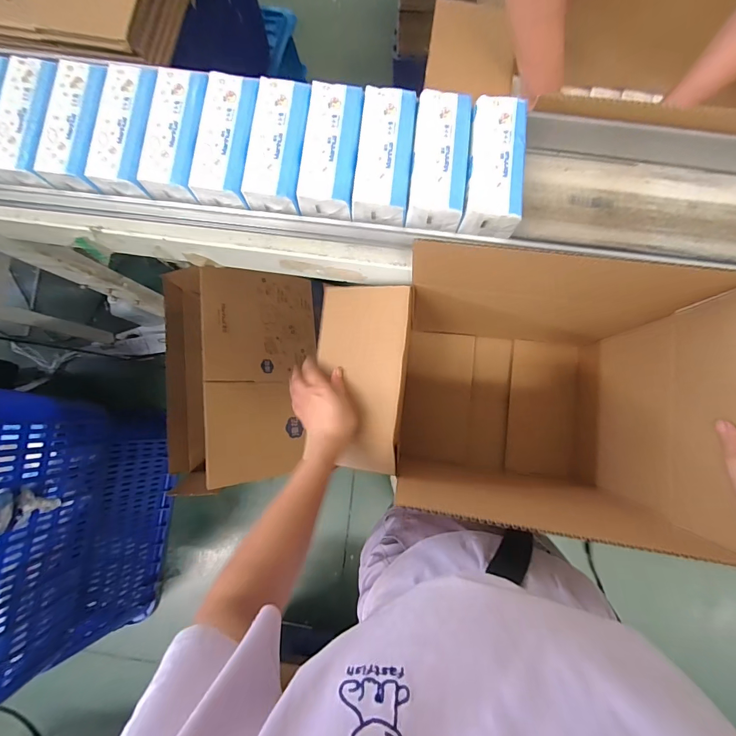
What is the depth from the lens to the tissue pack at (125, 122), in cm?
43.9
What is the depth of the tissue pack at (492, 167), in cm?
43.1
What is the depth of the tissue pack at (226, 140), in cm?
43.7
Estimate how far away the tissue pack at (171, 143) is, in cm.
43.9
